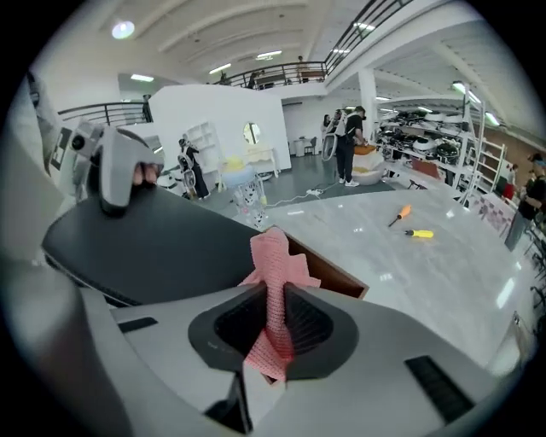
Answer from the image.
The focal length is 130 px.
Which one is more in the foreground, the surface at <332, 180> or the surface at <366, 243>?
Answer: surface at <366, 243>
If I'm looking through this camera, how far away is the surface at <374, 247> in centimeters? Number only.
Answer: 29
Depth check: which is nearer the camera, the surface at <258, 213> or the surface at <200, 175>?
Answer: surface at <258, 213>
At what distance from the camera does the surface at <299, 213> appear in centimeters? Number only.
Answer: 48
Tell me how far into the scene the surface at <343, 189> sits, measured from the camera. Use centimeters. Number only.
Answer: 230
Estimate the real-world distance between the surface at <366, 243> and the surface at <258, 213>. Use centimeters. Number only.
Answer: 31
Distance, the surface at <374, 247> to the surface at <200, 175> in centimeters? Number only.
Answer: 392
